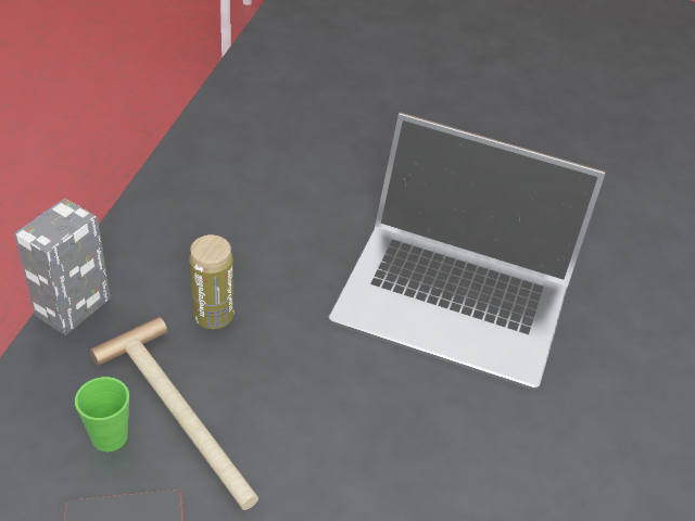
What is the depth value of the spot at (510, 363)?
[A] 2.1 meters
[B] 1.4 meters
[B] 1.4 meters
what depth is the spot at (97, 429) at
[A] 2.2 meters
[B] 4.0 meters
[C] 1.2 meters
[C] 1.2 meters
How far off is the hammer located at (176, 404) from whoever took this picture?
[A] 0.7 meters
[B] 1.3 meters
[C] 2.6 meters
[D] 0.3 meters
[B] 1.3 meters
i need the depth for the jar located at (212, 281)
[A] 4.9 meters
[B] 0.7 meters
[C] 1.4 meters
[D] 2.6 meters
[C] 1.4 meters
